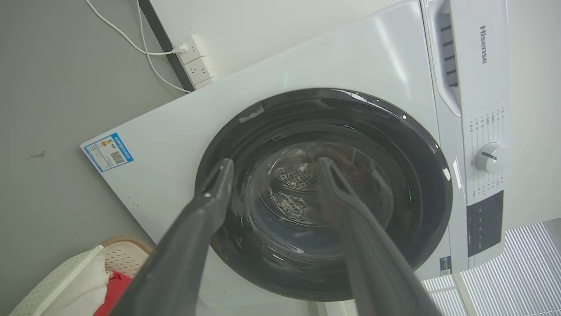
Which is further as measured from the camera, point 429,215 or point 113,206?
point 113,206

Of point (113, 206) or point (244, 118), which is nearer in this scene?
point (244, 118)

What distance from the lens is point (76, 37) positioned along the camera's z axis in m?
0.60

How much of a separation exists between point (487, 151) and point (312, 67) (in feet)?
1.18

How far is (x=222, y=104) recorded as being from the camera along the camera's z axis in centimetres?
40.9

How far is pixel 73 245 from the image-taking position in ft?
1.44

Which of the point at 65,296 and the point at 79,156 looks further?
the point at 79,156

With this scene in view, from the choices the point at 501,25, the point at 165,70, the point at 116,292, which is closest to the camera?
the point at 501,25

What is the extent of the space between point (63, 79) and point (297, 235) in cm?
73.0

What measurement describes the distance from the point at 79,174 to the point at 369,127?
25.84 inches

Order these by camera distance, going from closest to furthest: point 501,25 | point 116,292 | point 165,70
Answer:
point 501,25, point 116,292, point 165,70

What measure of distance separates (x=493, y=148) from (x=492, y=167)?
38 mm

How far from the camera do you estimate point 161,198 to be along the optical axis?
526 mm

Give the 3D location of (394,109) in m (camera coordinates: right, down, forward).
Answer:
(0.187, -0.069, 0.353)

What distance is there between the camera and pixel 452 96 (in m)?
0.36

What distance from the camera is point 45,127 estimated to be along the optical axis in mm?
463

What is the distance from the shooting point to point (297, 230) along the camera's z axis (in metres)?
0.55

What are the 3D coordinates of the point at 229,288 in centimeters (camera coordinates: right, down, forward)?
(-14.9, 39.8, 61.6)

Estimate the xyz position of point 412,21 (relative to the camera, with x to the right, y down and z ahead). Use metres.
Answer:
(0.203, -0.200, 0.324)

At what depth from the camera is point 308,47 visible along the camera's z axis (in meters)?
0.36

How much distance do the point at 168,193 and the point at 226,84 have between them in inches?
12.19

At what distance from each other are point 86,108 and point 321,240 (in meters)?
0.72

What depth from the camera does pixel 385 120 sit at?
0.36 meters
